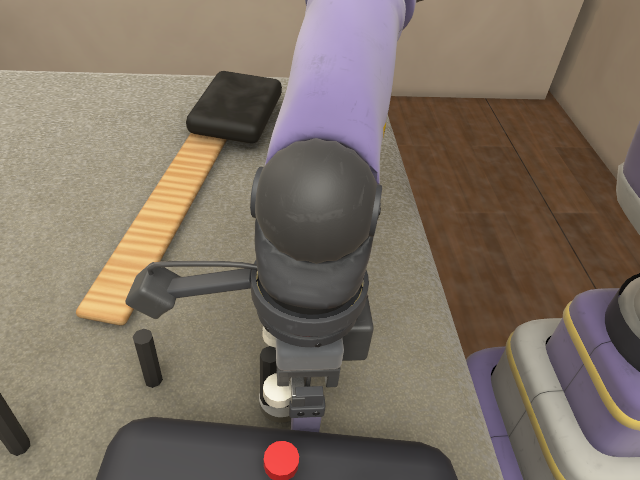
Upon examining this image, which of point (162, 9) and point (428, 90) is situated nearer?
point (162, 9)

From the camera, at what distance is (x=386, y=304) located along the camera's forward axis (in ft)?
1.65

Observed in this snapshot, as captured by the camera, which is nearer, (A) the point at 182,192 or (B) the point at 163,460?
(B) the point at 163,460

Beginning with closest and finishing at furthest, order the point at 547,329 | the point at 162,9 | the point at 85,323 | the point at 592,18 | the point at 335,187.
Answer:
1. the point at 335,187
2. the point at 85,323
3. the point at 547,329
4. the point at 162,9
5. the point at 592,18

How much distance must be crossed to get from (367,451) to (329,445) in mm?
23

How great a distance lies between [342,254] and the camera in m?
0.28

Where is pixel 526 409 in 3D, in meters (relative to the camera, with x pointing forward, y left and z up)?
(0.596, -0.224, -0.184)

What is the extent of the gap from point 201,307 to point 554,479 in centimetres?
38.9

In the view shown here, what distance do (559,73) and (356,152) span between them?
2.32 metres

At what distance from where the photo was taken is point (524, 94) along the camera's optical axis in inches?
89.97

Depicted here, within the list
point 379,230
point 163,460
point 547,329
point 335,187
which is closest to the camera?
point 335,187

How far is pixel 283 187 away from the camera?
25.7 cm

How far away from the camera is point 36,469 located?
1.235ft

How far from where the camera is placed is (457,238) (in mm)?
1647

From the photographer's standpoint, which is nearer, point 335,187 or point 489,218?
point 335,187

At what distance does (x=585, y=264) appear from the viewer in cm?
160.5

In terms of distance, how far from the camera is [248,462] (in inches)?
12.58

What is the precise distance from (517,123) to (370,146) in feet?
6.74

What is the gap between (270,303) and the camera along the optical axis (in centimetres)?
31.3

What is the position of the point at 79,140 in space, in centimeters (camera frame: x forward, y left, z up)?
(65.3, 28.5, 11.8)

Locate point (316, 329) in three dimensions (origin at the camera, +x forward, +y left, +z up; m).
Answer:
(0.303, 0.002, -0.049)

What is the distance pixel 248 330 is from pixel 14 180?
0.33 meters

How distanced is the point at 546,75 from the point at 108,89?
197.1cm
